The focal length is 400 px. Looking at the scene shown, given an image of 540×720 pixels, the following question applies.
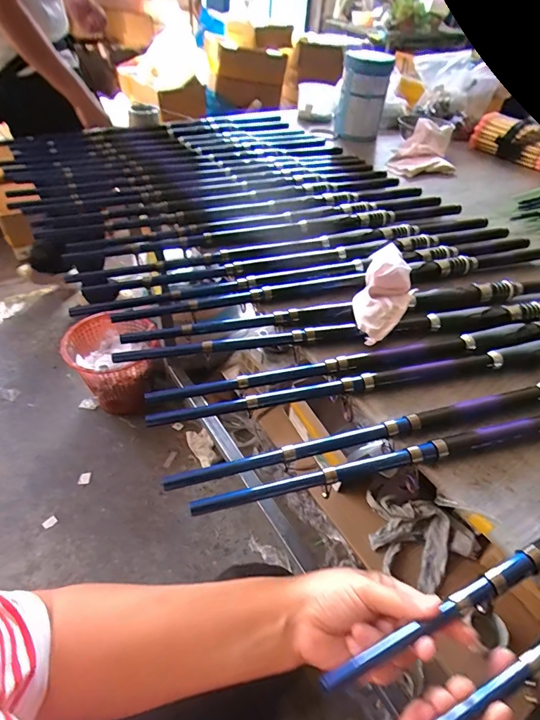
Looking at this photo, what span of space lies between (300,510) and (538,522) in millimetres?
894

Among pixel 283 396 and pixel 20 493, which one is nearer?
pixel 283 396

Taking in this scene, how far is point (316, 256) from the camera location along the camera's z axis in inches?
25.04

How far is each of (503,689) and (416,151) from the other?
3.502 feet

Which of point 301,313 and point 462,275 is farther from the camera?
point 462,275

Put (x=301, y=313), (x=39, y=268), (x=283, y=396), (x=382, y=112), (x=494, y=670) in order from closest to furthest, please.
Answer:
(x=494, y=670) < (x=283, y=396) < (x=301, y=313) < (x=382, y=112) < (x=39, y=268)

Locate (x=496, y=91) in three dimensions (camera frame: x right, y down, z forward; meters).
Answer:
(0.665, -0.788, 1.180)

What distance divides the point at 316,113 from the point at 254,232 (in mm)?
810

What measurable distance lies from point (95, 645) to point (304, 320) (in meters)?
0.389

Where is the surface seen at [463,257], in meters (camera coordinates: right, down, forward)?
(0.306, -0.162, 0.637)

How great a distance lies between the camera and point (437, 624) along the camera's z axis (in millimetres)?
282

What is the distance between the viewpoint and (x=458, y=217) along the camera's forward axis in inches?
30.42

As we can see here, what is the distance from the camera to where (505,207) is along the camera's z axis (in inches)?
32.80

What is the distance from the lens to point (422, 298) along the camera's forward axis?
55.9 centimetres

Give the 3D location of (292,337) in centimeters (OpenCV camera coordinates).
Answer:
(2.7, -2.7, 48.9)

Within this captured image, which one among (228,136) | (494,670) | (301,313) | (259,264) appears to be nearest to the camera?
(494,670)

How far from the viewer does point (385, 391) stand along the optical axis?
0.457 meters

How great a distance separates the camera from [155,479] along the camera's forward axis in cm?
121.7

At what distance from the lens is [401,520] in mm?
1007

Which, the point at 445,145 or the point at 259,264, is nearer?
the point at 259,264

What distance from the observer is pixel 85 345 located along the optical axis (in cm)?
135.2

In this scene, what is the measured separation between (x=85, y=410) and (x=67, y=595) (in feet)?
3.702

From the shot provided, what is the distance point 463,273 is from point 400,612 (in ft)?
1.668
